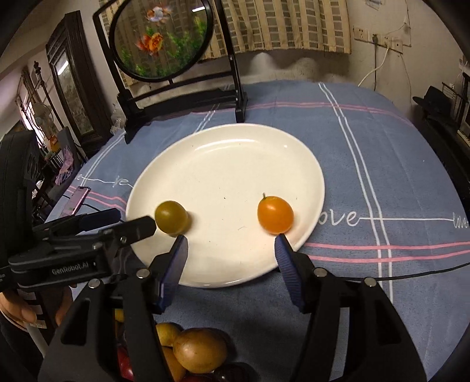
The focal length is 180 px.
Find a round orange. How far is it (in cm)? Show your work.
Pixel: (275, 211)
Edge pixels: (271, 234), (278, 197)
Apparent size = √((278 - 271)² + (234 - 197)²) = 38 px
Actual size ≈ 3.6 cm
Distance from the camera = focal length × actual size / apparent size = 180 × 3.6 / 38 = 17.1 cm
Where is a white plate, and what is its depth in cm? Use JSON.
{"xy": [217, 171], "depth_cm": 26.3}
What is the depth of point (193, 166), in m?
0.28
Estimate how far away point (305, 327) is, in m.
0.11
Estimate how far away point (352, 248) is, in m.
0.15
